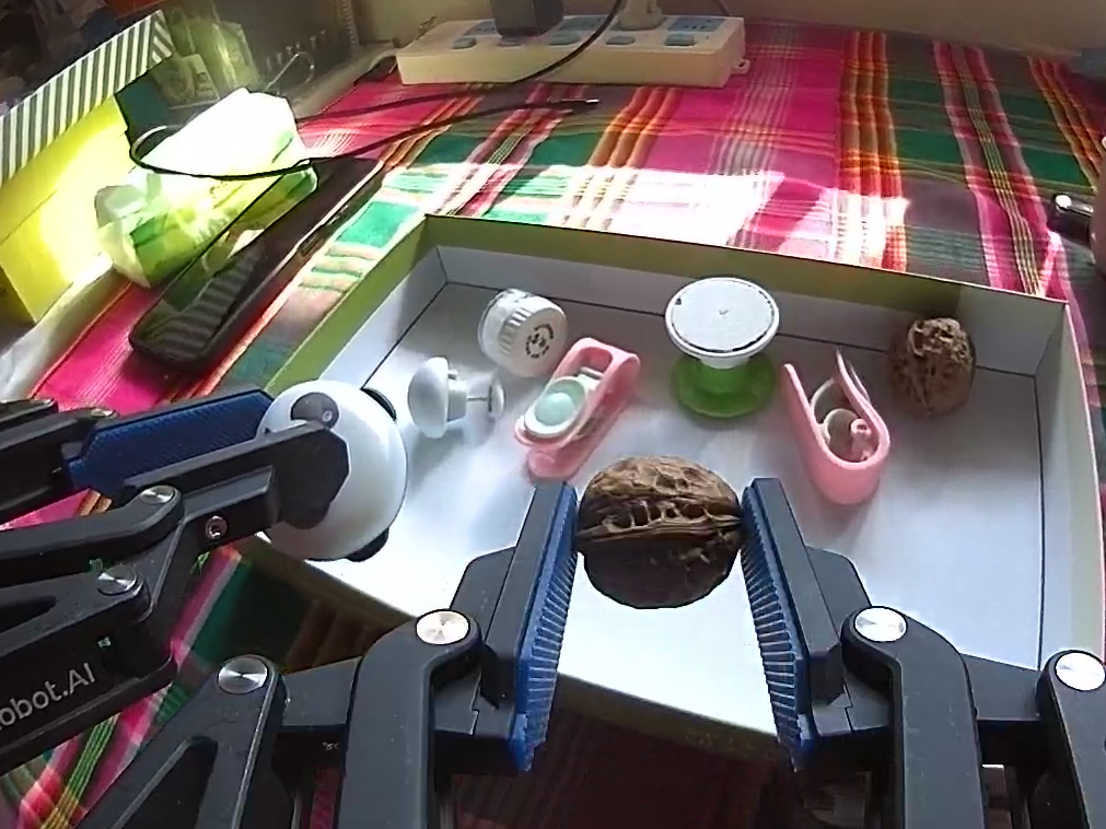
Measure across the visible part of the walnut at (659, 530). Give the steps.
Real size ≈ 2.8 cm
Edges: (659, 456), (659, 608)
Size in pixels = 608 - 456 = 152 px
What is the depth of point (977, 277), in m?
0.25
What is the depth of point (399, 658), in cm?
7.1
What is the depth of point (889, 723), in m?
0.06
